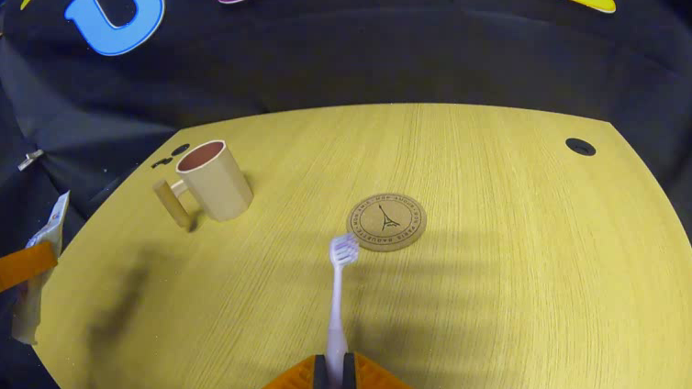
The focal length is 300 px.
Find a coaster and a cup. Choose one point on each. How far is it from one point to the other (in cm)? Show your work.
Coaster: pixel (386, 221), depth ≈ 34.3 cm
Cup: pixel (213, 181), depth ≈ 36.1 cm
Gap across the image ≈ 22.5 cm
Depth gap = 36.1 - 34.3 = 1.8 cm
Distance = sqrt(gap across the image^2 + depth gap^2) = sqrt(22.5^2 + 1.8^2) = 22.6 cm
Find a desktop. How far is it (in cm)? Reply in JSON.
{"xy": [514, 306], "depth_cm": 22.9}
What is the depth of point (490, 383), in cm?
18.8
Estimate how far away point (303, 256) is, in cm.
33.5
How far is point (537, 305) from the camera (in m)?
0.22
